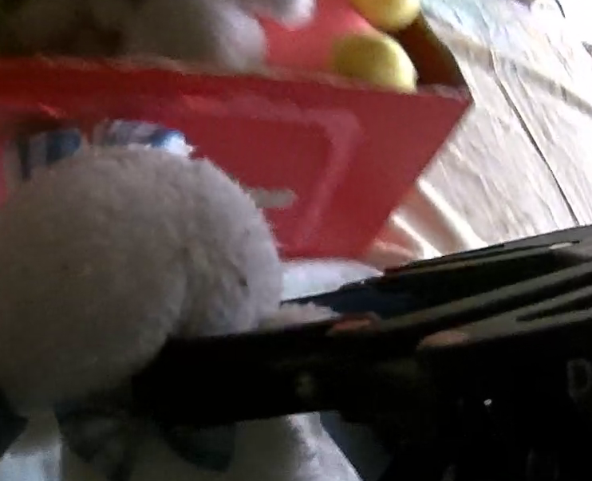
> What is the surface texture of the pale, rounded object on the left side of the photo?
It has a soft, fuzzy texture resembling plush fabric.
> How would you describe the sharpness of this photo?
The photo is rather soft and blurry, with little fine detail visible.
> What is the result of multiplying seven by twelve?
Seven multiplied by twelve is eighty-four.
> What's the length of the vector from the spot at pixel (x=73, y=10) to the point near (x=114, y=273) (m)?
Approx. 0.200 metres
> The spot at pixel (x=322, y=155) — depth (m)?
Approx. 0.264 metres
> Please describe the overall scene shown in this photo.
A pale plush toy is in the left foreground, with dark gripper fingers reaching towards it from the right. Behind it stands a red box containing yellow rounded objects and something pale and fuzzy. A wrinkled, light-coloured cloth covers the surface at the upper right.
